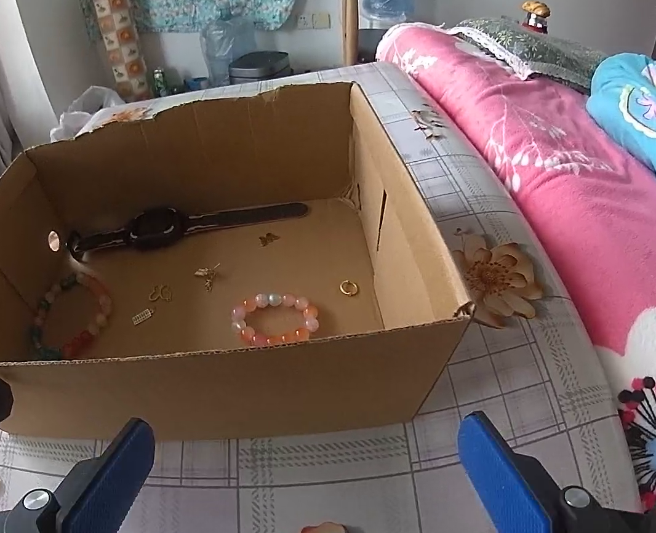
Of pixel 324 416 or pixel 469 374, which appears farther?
pixel 469 374

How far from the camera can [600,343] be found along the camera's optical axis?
0.227 meters

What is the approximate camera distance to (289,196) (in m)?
0.338

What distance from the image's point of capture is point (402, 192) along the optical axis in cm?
18.1

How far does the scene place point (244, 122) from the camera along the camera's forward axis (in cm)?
28.1

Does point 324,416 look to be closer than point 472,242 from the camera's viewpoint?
Yes

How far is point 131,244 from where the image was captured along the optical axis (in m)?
0.304

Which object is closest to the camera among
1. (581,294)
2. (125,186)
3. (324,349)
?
(324,349)

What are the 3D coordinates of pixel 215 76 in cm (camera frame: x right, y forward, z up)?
(-54.9, 169.7, 98.9)

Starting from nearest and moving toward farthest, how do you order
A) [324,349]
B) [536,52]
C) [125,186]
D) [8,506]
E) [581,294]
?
[324,349], [8,506], [581,294], [125,186], [536,52]

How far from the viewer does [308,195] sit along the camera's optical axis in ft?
1.116

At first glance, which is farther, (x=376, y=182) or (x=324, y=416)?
(x=376, y=182)

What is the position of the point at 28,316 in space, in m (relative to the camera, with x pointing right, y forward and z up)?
(-0.253, 0.244, -0.034)

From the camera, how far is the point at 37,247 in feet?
0.875

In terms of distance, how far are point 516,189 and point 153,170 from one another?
1.150 feet

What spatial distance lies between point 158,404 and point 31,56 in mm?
1823

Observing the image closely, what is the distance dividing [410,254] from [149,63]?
7.171ft

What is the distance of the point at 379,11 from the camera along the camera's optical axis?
4.980 feet

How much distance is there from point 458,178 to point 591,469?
278 mm

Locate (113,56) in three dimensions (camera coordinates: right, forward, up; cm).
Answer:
(-105.1, 149.0, 112.2)

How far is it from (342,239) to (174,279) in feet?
0.457

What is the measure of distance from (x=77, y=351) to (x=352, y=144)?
0.900 ft

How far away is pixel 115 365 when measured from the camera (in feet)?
0.376
